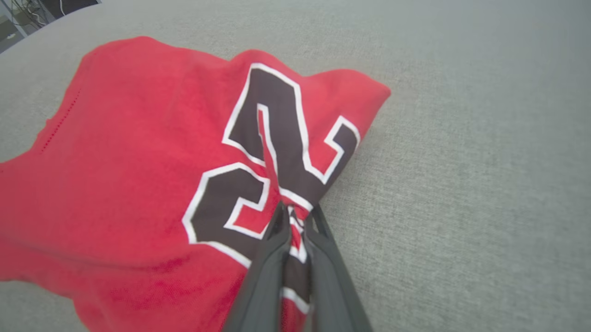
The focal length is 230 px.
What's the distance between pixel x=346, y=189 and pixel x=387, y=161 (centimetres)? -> 3.0cm
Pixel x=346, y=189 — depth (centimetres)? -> 12.7cm
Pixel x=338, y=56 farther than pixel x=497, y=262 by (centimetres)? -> 8.6cm
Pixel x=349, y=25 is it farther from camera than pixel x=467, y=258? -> yep
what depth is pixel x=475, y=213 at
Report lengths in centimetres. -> 11.2cm
